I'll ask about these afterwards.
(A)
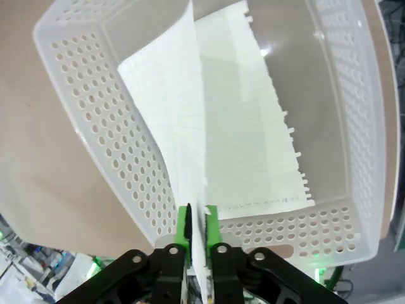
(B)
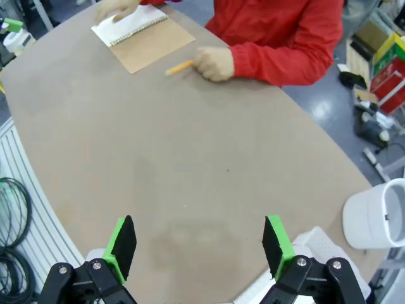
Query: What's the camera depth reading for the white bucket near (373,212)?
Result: About 336 mm.
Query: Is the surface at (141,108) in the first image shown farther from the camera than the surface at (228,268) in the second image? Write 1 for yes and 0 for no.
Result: 0
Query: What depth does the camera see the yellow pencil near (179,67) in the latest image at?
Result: About 526 mm.
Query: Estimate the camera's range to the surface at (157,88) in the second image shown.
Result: About 522 mm.
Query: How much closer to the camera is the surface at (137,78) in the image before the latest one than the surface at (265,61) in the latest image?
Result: 285 mm.
